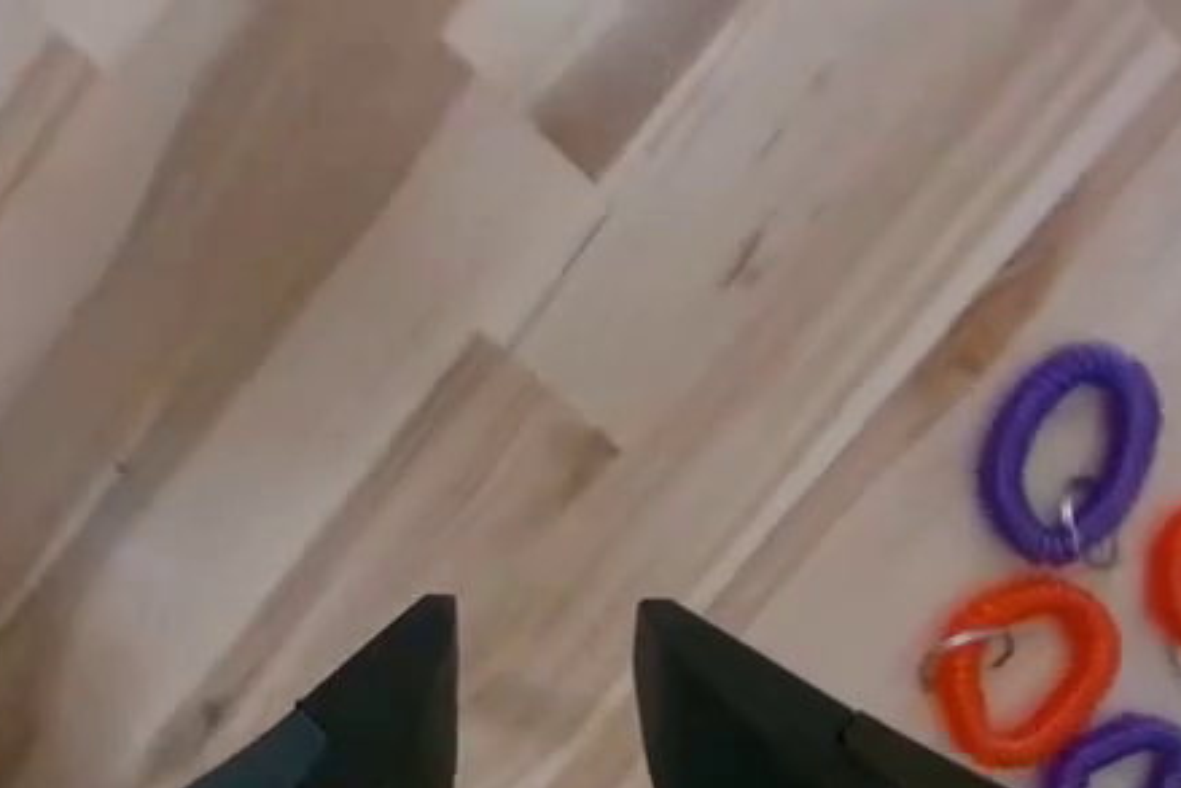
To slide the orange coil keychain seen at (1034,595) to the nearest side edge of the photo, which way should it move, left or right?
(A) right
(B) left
(A) right
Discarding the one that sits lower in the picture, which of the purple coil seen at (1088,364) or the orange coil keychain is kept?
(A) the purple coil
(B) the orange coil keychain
(A) the purple coil
